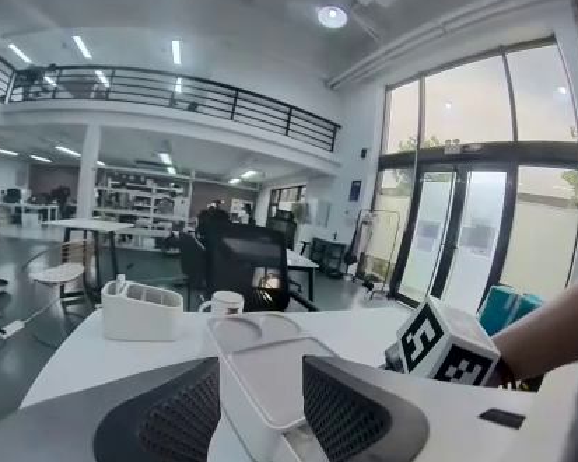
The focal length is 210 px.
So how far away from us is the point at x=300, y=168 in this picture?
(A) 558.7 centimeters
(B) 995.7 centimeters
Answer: (A) 558.7 centimeters
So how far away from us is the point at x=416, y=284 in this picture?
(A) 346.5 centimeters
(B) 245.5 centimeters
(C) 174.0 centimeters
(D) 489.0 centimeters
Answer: (A) 346.5 centimeters
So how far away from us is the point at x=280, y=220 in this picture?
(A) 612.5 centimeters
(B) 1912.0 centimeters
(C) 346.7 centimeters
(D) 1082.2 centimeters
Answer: (C) 346.7 centimeters
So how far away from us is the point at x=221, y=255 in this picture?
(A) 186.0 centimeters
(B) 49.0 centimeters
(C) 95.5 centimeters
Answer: (C) 95.5 centimeters
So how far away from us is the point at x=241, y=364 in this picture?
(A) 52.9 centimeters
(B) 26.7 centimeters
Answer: (B) 26.7 centimeters
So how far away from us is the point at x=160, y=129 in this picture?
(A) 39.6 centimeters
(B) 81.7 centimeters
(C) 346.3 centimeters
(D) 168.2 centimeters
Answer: (C) 346.3 centimeters
